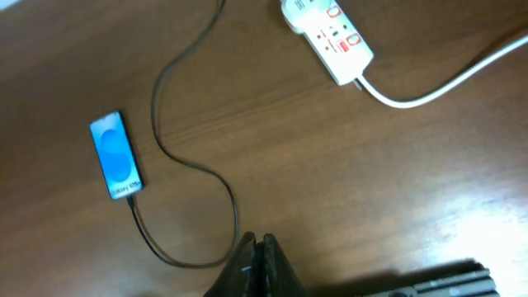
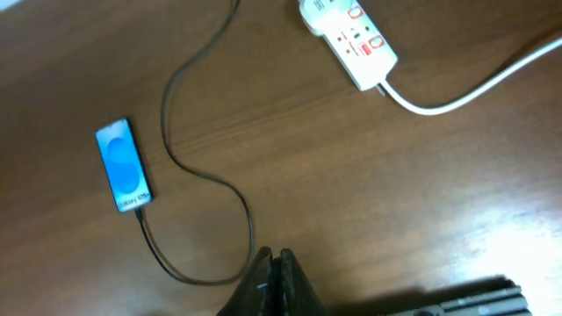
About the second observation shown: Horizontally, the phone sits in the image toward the left.
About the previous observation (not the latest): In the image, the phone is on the left.
